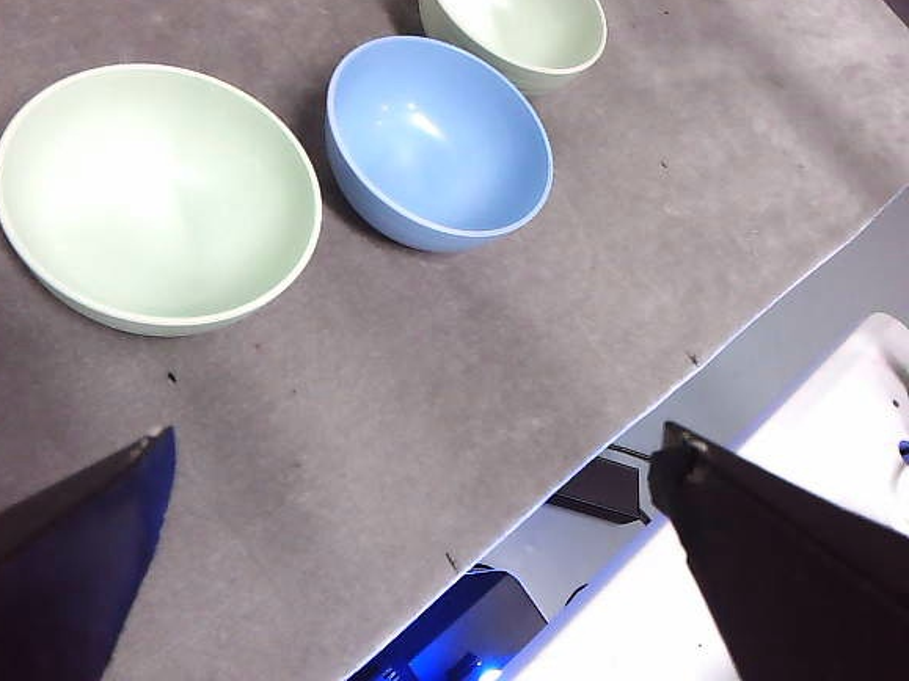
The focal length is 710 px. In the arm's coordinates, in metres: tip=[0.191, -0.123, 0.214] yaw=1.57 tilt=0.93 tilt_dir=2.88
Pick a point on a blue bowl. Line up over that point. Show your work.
Blue bowl: at (438, 140)
Spot straight below the gripper: (256, 607)
Error right in the picture ≈ 0.081 m
Error up in the picture ≈ 0.278 m
Picture right, in the arm's axes = (cos(yaw), sin(yaw)) = (cos(1.57), sin(1.57)) = (0.001, 1.000)
Picture up, in the arm's axes = (-sin(yaw), cos(yaw)) = (-1.000, 0.001)
Move = error right × picture right + error up × picture up = 0.081 × (0.001, 1.000) + 0.278 × (-1.000, 0.001) = (-0.278, 0.081) m
New position = tip + move = (0.191, -0.123) + (-0.278, 0.081) = (-0.087, -0.042) m
Length of the move = √((-0.278)² + 0.081²) = 0.290 m
Lined up to begin with (within 0.02 m)? 0.290 ≥ 0.02, so no
